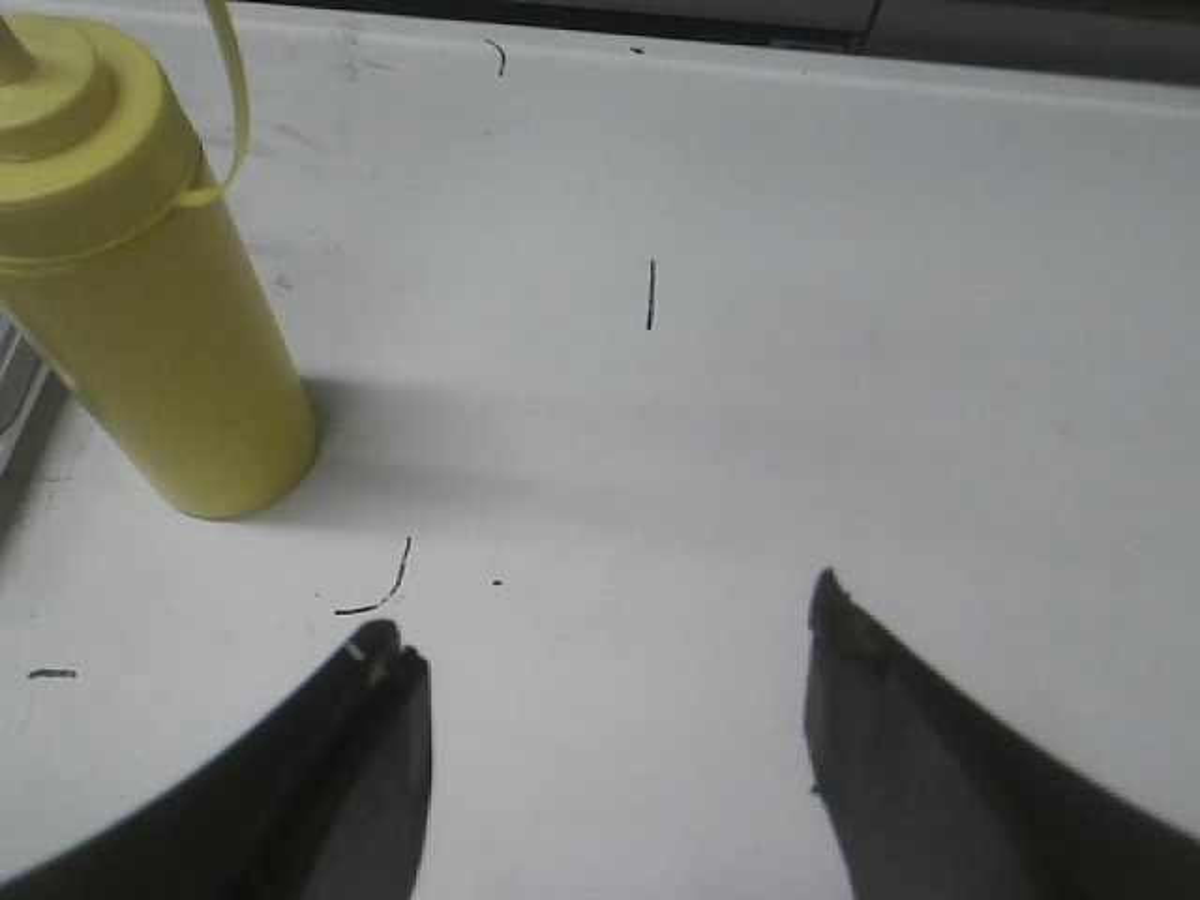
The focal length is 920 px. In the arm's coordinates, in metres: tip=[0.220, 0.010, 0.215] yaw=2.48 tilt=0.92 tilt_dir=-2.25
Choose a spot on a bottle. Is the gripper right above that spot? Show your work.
Bottle: pixel (132, 285)
Spot straight below the gripper: (600, 880)
Error right in the picture: about -0.115 m
Error up in the picture: about 0.116 m
Picture right, in the arm's axes = (cos(yaw), sin(yaw)) = (cos(2.48), sin(2.48)) = (-0.789, 0.614)
Picture up, in the arm's axes = (-sin(yaw), cos(yaw)) = (-0.614, -0.789)
Move = error right * picture right + error up * picture up = -0.115 * (-0.789, 0.614) + 0.116 * (-0.614, -0.789) = (0.020, -0.162) m
Goal = tip + move = (0.220, 0.010) + (0.020, -0.162) = (0.240, -0.152) m
Distance to move = sqrt(0.020^2 + (-0.162)^2) = 0.163 m
Lined up (within 0.02 m)? 0.163 >= 0.02, so no
